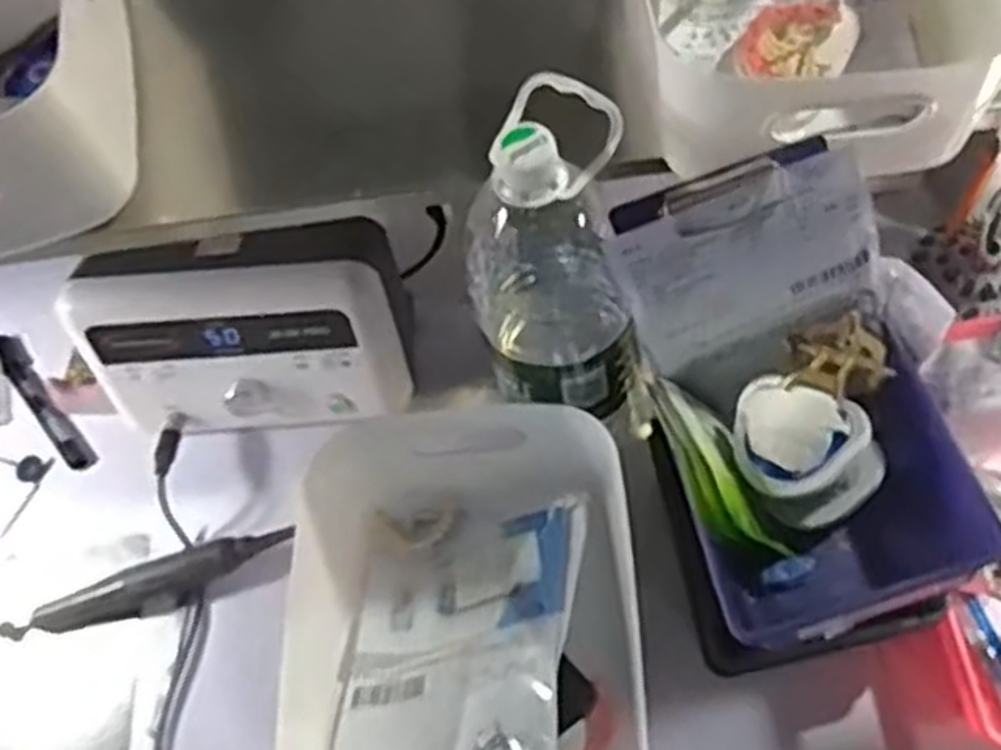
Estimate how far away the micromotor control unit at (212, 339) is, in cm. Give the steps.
Opposite edges: (73, 349), (412, 302)
True size ≈ 25.2 cm
Apparent size = sqrt((412 - 73)^2 + (349 - 302)^2) = 342 px
Focal length ≈ 990 px
Depth = focal length * true size / apparent size = 990 * 25.2 / 342 = 72.9 cm
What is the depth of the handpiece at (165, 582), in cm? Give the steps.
Opposite edges: (0, 634), (295, 532)
True size ≈ 22.2 cm
Apparent size = sqrt((295 - 0)^2 + (634 - 532)^2) = 312 px
Depth = focal length * true size / apparent size = 990 * 22.2 / 312 = 70.4 cm
